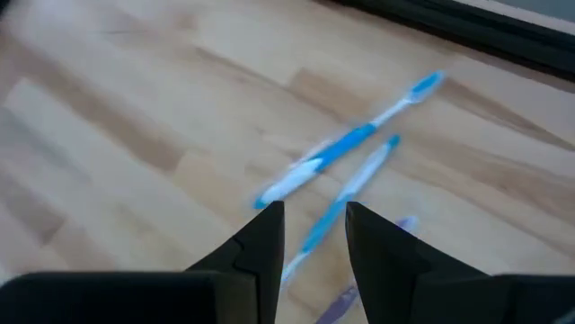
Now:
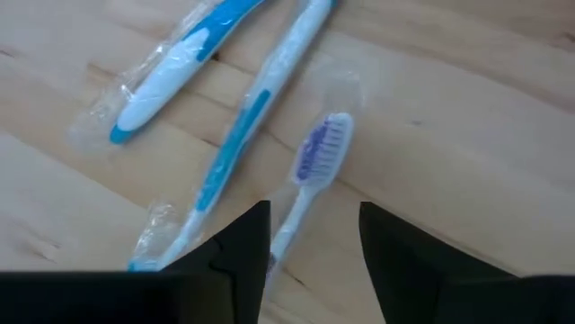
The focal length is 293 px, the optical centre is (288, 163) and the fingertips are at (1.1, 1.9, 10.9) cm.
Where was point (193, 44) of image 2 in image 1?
[312, 164]
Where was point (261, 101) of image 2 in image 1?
[346, 198]
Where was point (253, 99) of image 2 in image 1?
[341, 196]
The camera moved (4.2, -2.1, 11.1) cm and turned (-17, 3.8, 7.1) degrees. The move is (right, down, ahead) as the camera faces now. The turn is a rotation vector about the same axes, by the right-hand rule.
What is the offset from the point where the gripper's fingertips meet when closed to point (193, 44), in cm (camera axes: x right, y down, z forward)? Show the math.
Match in image 1: (312, 164)
Lens distortion: small
With the camera's turn undone = (312, 164) rotated by (17, -3.8, -7.1) degrees = (287, 73)
Disparity in x = 287 − 193 = 94 px
Pixels from centre = 287 − 288 = -1 px
Depth = (focal length × move right − pixels from centre × move ahead) / disparity = (293 × 4.2 − (-1) × 11.1) / 94 = (1230.6 − (-11.1)) / 94 = 1241.7 / 94 = 13.2 cm
Right of the camera = (x − centre x) × depth / focal length = (193 − 288) × 13.2 / 293 = -4.3 cm
Down from the camera = (y − centre y) × depth / focal length = (44 − 163) × 13.2 / 293 = -5.4 cm
Offset = (right, down, depth) − fingertips = (-4.3, -5.4, 13.2) − (1.1, 1.9, 10.9) = (-5.4, -7.3, 2.3) cm
Is that point where the fingertips would close? no
